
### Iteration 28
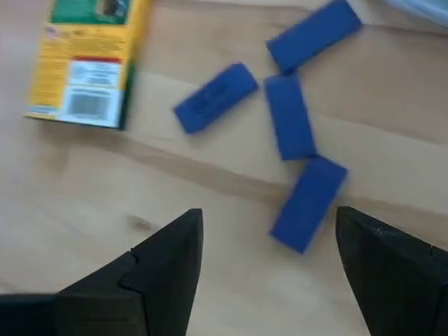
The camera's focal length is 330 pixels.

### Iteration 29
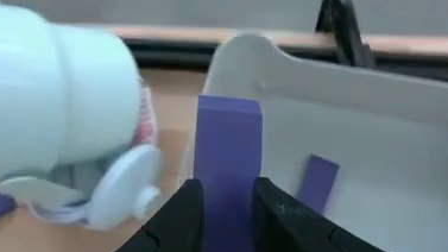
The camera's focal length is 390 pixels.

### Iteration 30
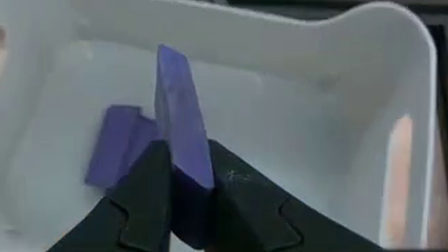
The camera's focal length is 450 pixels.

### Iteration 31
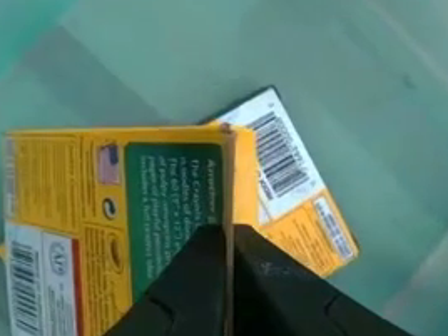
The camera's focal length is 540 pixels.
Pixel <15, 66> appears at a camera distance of 18.5 cm.
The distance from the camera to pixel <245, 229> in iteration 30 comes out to 7.4 cm.
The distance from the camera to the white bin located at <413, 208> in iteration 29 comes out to 27.3 cm.
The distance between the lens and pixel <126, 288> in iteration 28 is 5.9 cm.
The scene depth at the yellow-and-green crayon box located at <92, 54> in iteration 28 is 21.7 cm.
